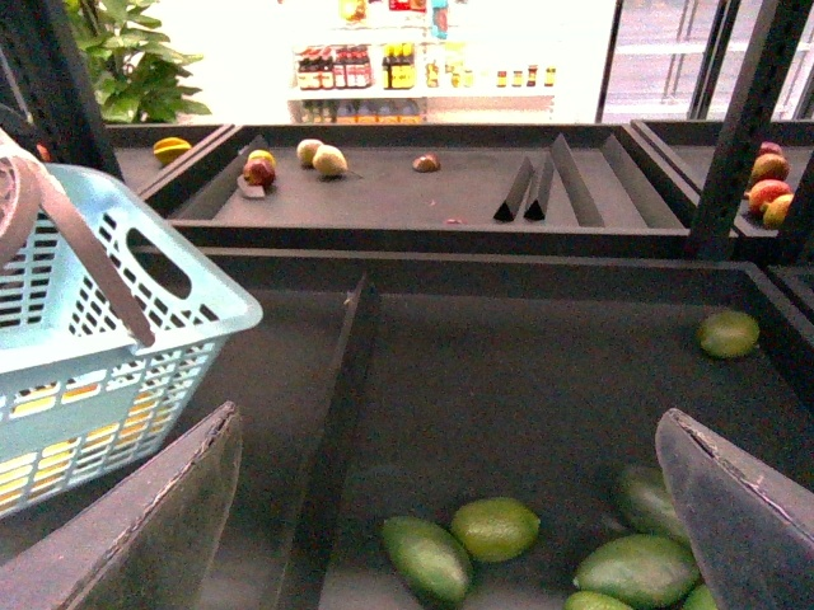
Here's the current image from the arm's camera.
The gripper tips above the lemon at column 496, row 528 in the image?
yes
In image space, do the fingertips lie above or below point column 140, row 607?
above
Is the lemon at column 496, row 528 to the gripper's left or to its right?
right
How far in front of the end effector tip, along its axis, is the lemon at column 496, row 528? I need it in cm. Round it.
23 cm
